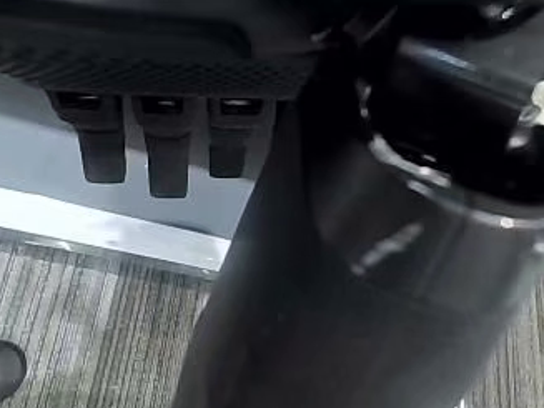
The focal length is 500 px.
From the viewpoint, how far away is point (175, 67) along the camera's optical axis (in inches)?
2.77

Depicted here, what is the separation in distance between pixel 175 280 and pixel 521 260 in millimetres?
593

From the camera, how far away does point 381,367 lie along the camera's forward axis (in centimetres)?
6.4

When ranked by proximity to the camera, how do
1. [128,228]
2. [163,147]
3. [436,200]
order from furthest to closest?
1. [128,228]
2. [163,147]
3. [436,200]

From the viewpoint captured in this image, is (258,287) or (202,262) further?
(202,262)

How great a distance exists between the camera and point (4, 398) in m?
0.495

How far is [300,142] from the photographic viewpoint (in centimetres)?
6.4

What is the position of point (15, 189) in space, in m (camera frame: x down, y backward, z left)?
(-0.013, -0.439, 0.235)

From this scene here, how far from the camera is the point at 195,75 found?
7.3 cm

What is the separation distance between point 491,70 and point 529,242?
0.019m

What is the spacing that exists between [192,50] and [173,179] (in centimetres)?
12.0

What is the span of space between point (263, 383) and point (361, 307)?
0.020m

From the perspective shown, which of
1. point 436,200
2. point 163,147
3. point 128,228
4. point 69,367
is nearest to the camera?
point 436,200

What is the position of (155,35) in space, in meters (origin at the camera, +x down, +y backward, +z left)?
(-0.020, -0.059, 0.014)

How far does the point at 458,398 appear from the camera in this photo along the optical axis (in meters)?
0.070

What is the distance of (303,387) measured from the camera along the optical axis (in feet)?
0.224

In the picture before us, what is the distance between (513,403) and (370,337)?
2.613ft

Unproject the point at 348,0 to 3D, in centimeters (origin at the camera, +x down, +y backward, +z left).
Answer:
(-2.3, -5.6, -0.8)

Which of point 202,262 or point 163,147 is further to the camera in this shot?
point 202,262

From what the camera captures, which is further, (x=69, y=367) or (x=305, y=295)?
(x=69, y=367)

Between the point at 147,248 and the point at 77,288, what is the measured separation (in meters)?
0.170

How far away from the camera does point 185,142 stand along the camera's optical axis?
15.5 cm

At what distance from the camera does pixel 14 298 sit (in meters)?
0.552
